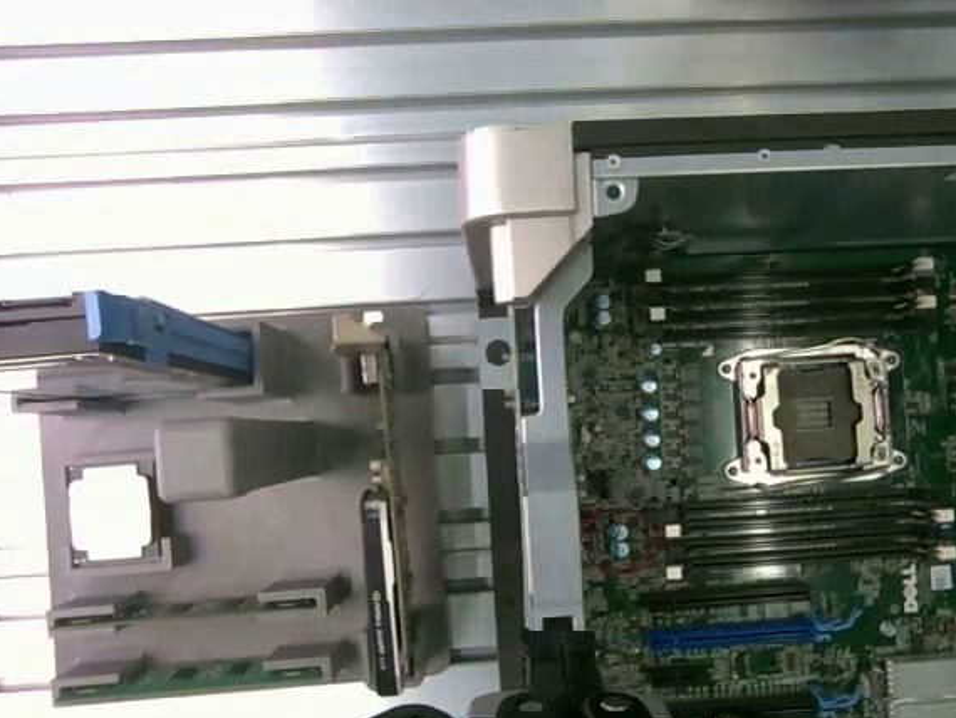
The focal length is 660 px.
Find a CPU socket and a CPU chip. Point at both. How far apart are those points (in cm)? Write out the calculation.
CPU socket: at (814, 408), depth ≈ 36.2 cm
CPU chip: at (113, 510), depth ≈ 35.1 cm
Offset across the image ≈ 38.4 cm
Depth offset = 36.2 − 35.1 = 1.1 cm
Straight-line distance = √(offset across the image² + depth offset²) = √(38.4² + 1.1²) = 38.4 cm
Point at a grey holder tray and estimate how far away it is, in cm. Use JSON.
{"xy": [245, 489], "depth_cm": 24.2}
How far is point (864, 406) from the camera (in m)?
0.360
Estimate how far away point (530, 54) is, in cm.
38.6
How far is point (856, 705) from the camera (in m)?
0.361
